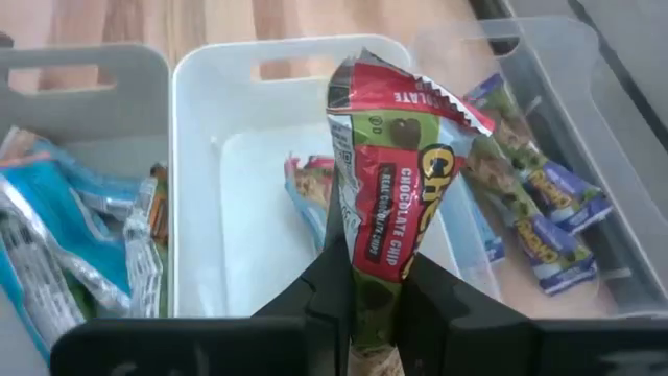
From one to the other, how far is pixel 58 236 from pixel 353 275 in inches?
8.30

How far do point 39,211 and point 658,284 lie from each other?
1.237 ft

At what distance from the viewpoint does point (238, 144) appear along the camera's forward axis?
0.269m

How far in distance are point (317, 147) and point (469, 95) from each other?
0.459 feet

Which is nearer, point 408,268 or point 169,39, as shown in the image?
point 408,268

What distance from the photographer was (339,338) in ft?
0.200

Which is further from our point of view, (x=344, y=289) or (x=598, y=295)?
(x=598, y=295)

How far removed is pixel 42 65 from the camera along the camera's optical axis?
0.246 m

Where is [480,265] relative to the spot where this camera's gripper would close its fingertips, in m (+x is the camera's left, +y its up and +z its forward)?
(-0.071, -0.024, 0.077)

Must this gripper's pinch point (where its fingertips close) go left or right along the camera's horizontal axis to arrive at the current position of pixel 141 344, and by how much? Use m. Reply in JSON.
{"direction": "left", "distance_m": 0.031}

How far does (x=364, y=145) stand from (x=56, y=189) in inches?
9.29

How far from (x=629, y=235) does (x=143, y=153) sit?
35.1 centimetres

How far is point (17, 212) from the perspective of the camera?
201 mm

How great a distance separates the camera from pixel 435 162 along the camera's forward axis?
2.71 inches

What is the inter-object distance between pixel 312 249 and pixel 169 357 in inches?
8.53

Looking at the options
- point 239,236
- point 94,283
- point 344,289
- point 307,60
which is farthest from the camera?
point 307,60

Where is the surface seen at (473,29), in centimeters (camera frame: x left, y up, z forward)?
(-13.7, 15.6, 32.8)

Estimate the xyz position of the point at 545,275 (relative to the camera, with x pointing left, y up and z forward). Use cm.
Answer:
(-15.5, -6.2, 24.4)

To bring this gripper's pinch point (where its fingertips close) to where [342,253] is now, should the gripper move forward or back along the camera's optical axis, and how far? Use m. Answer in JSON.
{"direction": "back", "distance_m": 0.020}

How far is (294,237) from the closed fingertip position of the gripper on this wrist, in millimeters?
151

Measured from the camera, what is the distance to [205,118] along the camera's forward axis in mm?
232

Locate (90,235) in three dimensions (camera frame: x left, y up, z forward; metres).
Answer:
(0.152, -0.029, 0.209)

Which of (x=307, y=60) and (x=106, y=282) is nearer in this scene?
(x=106, y=282)

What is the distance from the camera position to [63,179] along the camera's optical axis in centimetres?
22.3

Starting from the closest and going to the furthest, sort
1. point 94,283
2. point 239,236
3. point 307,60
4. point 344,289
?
point 344,289
point 94,283
point 239,236
point 307,60

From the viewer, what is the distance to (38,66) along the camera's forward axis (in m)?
0.245

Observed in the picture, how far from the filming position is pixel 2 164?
21.9cm
